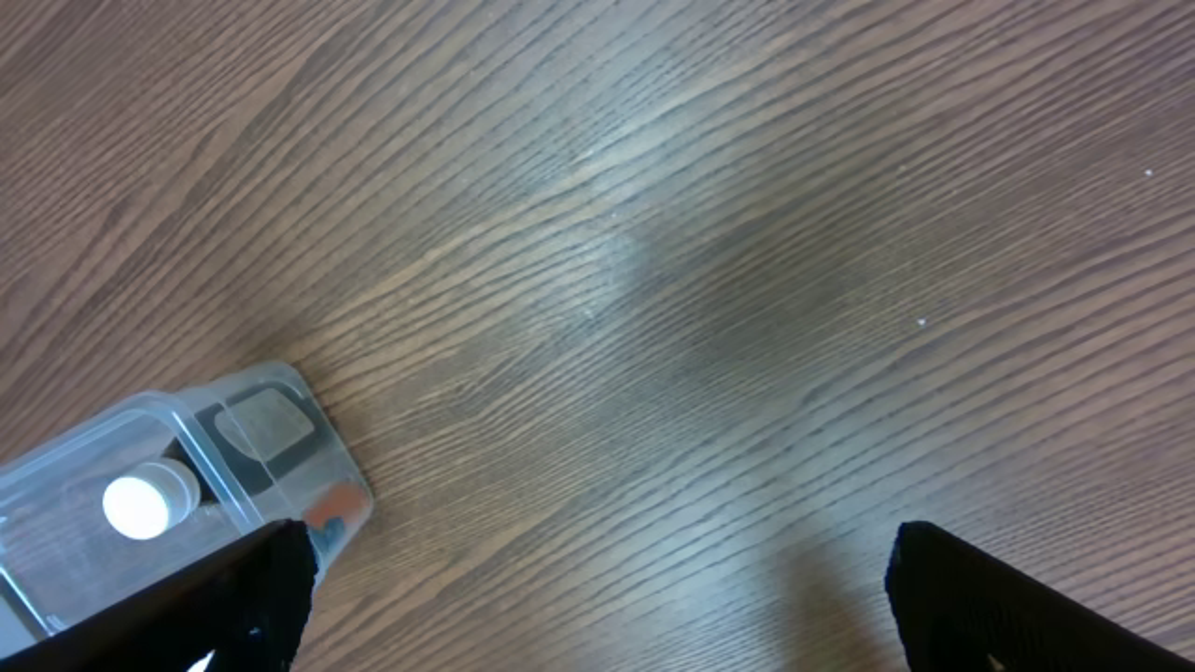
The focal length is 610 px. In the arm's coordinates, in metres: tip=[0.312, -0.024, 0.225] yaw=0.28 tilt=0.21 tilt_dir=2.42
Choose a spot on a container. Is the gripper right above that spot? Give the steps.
Container: at (238, 430)
Where the gripper would land: (645, 290)
Error right in the picture: about -0.200 m
Error up in the picture: about -0.065 m
Picture right, in the arm's axes = (cos(yaw), sin(yaw)) = (cos(0.28), sin(0.28)) = (0.961, 0.276)
Picture up, in the arm's axes = (-sin(yaw), cos(yaw)) = (-0.276, 0.961)
Move = error right * picture right + error up * picture up = -0.200 * (0.961, 0.276) + (-0.065) * (-0.276, 0.961) = (-0.174, -0.118) m
Goal = tip + move = (0.312, -0.024) + (-0.174, -0.118) = (0.138, -0.142) m
Length of the move = sqrt((-0.174)^2 + (-0.118)^2) = 0.210 m
Lined up (within 0.02 m)? 0.210 >= 0.02, so no
